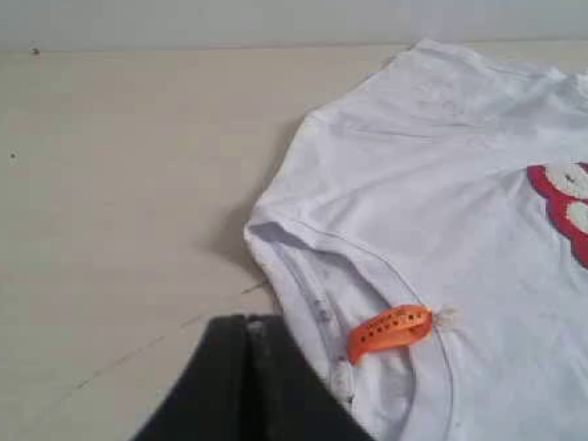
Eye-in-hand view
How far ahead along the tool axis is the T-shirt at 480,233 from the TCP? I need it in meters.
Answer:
0.272 meters
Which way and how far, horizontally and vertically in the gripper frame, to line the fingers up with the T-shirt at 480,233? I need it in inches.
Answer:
right 5.9 inches, down 3.8 inches
